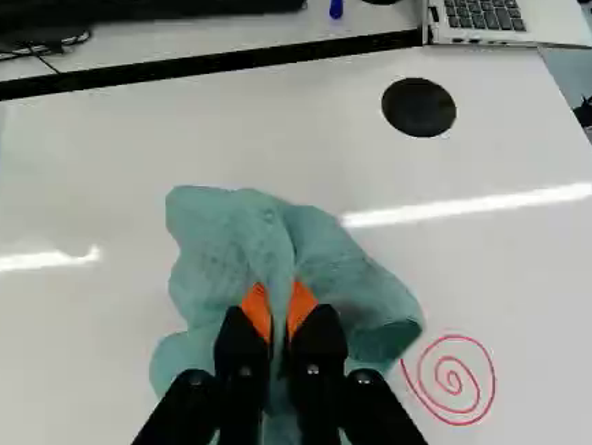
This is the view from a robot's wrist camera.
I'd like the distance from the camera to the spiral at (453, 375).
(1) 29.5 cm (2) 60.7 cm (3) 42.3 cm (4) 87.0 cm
1
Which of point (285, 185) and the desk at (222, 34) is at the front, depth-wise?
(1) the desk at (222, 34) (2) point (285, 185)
2
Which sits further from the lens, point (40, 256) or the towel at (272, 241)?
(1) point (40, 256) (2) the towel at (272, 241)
1
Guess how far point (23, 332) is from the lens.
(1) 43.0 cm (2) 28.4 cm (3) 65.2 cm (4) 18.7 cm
2
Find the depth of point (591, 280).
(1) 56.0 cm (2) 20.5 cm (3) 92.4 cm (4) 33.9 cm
4
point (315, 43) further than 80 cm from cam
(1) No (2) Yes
1
